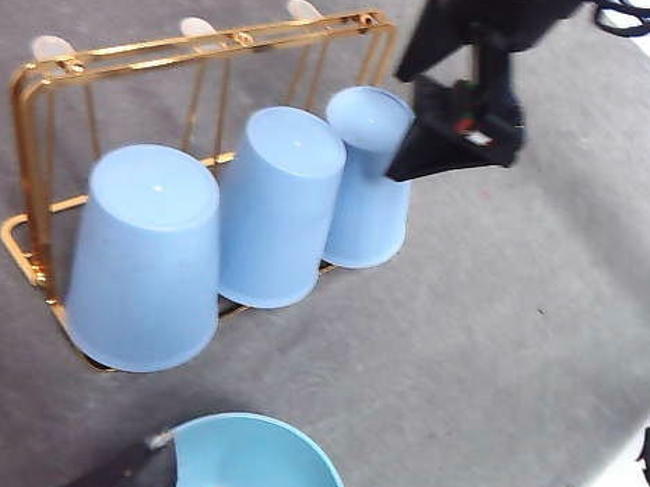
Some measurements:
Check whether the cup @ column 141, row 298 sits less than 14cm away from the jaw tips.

nope

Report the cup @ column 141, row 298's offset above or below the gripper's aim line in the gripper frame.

down: 4.2cm

